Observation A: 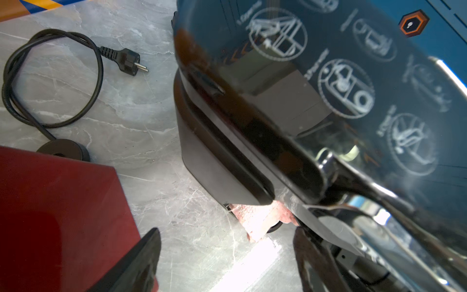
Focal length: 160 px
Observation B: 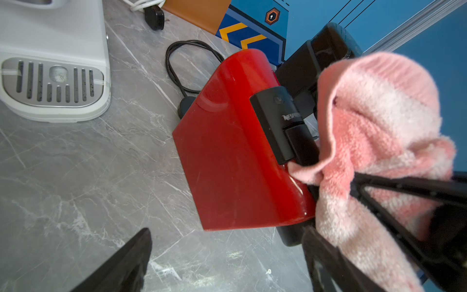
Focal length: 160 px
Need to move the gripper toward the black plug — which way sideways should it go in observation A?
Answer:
left
